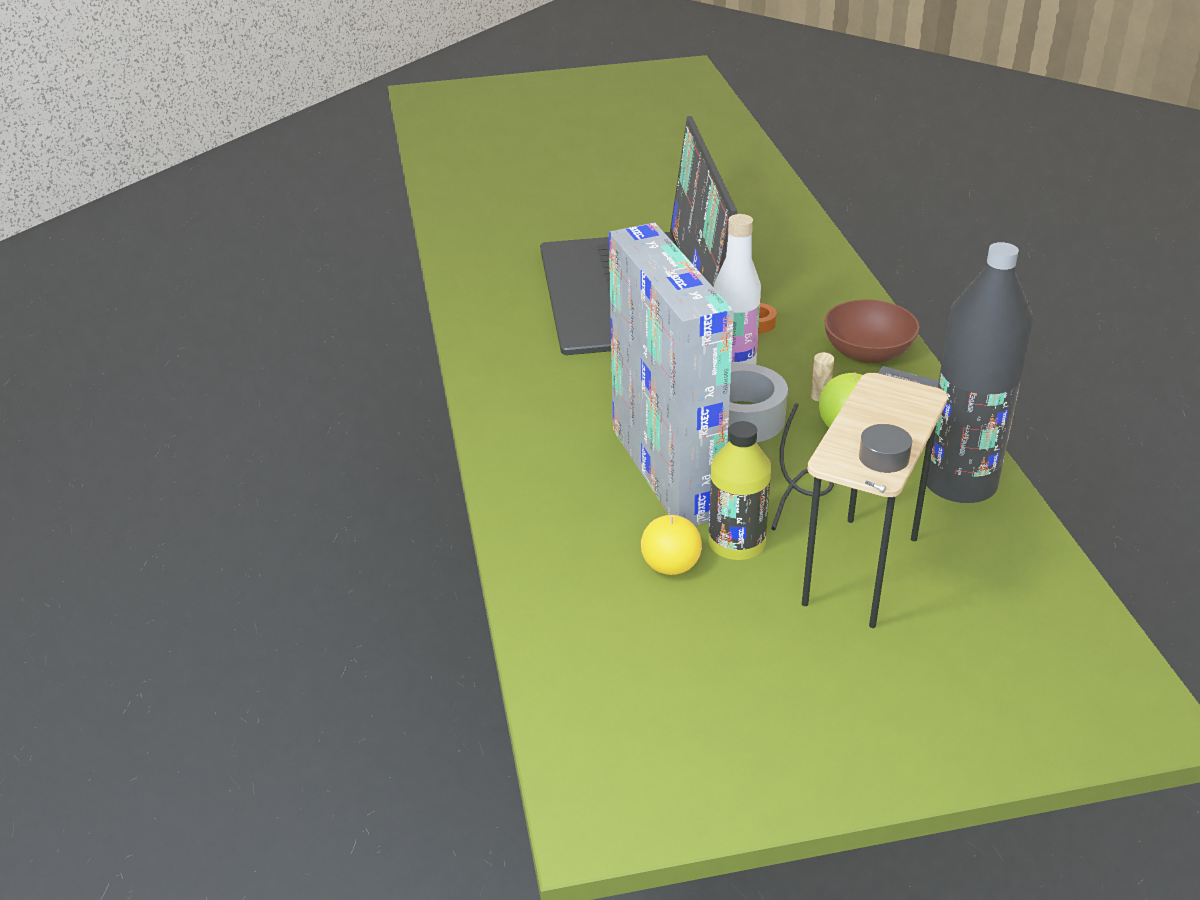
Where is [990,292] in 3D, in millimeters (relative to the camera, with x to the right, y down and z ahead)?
(414, -167, 1361)

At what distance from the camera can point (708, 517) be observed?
1.484 metres

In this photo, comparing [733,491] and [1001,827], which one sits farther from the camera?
[1001,827]

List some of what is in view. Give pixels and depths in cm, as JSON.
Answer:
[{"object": "bottle", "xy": [741, 289], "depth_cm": 162.1}]

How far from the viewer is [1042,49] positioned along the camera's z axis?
452.3 centimetres

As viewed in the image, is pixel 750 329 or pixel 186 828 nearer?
pixel 750 329

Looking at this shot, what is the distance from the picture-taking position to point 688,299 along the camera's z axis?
134.2cm

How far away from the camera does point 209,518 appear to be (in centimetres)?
271.3

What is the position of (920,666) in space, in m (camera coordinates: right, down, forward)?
(0.325, 0.220, 1.303)

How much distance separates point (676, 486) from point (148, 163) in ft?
10.349

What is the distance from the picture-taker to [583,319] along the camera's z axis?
183.0 centimetres

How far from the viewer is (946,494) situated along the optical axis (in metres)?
1.508

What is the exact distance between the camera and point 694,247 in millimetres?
1873

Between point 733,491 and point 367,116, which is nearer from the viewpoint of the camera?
point 733,491

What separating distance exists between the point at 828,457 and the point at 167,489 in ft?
6.325

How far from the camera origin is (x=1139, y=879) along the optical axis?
1.973 meters

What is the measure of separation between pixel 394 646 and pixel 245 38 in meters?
2.581

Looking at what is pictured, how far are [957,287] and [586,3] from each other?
8.445 ft
